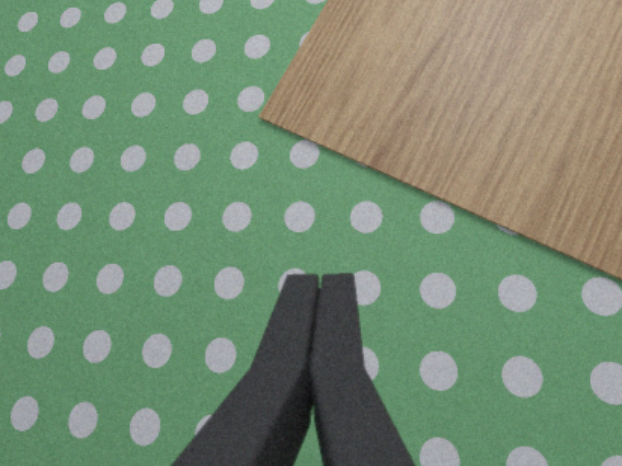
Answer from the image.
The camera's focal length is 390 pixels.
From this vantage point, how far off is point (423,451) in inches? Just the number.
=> 6.2
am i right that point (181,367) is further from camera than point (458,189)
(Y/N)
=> Y
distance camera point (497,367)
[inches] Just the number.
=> 6.1
